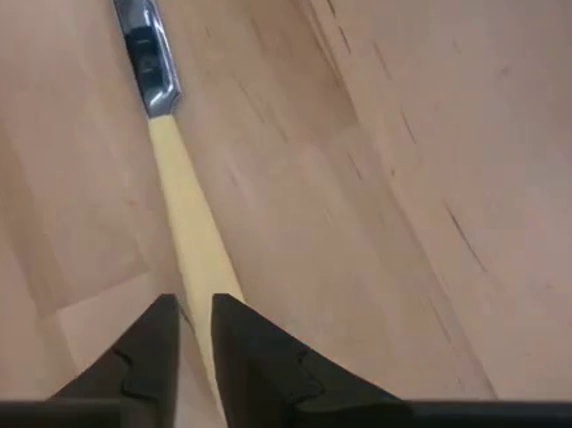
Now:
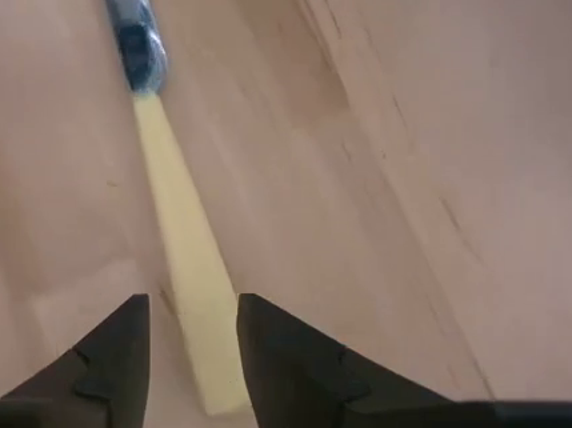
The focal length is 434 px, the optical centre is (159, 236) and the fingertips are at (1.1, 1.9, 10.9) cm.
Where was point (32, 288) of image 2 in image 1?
[57, 301]
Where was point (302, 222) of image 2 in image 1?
[309, 233]
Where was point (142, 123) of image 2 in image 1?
[156, 143]
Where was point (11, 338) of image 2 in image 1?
[39, 348]
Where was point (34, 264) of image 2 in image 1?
[57, 278]
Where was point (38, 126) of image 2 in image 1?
[56, 140]
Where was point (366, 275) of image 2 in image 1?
[371, 283]
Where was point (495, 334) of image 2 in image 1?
[500, 338]
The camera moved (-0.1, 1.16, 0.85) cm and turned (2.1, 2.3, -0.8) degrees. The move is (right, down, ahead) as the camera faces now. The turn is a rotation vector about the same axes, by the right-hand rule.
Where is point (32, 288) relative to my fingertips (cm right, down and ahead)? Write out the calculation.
Same point in image 1: (57, 301)
Lens distortion: small
Without the rotation = (57, 301) rotated by (-2.1, -2.3, 0.8) degrees = (37, 317)
Parallax in y = 317 − 288 = 29 px
Pixels from centre = 317 − 236 = 81 px
Depth = (focal length × move down − pixels from centre × move ahead) ÷ parallax = (434 × 1.16 − 81 × 0.85) ÷ 29 = (503.44 − 68.85) ÷ 29 = 434.59 ÷ 29 = 15.0 cm
Right of the camera = (x − centre x) × depth ÷ focal length = (32 − 159) × 15.0 ÷ 434 = -4.4 cm
Down from the camera = (y − centre y) × depth ÷ focal length = (288 − 236) × 15.0 ÷ 434 = 1.8 cm
Offset = (right, down, depth) − fingertips = (-4.4, 1.8, 15.0) − (1.1, 1.9, 10.9) = (-5.5, -0.1, 4.1) cm
Would closing now pinch that exact spot? no
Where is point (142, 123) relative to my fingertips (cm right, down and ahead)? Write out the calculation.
Same point in image 1: (156, 143)
Lens distortion: small
Without the rotation = (156, 143) rotated by (-2.1, -2.3, 0.8) degrees = (140, 159)
Parallax in y = 159 − 123 = 36 px
Pixels from centre = 159 − 236 = -77 px
Depth = (focal length × move down − pixels from centre × move ahead) ÷ parallax = (434 × 1.16 − (-77) × 0.85) ÷ 36 = (503.44 − (-65.45)) ÷ 36 = 568.89 ÷ 36 = 15.8 cm
Right of the camera = (x − centre x) × depth ÷ focal length = (142 − 159) × 15.8 ÷ 434 = -0.6 cm
Down from the camera = (y − centre y) × depth ÷ focal length = (123 − 236) × 15.8 ÷ 434 = -4.1 cm
Offset = (right, down, depth) − fingertips = (-0.6, -4.1, 15.8) − (1.1, 1.9, 10.9) = (-1.7, -6.0, 4.9) cm
Would closing now pinch that exact spot? no
